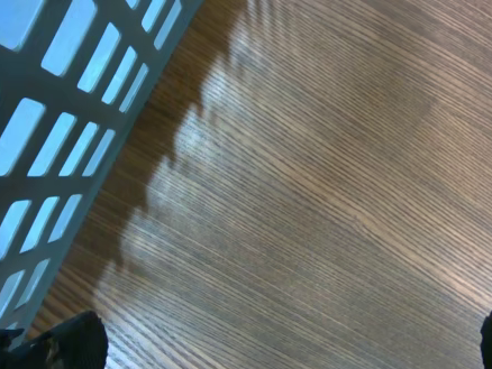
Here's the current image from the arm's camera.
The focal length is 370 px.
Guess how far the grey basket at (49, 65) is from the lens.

13.1 cm

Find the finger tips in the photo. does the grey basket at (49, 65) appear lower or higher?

higher

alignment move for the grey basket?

left 8.8 cm and up 5.9 cm

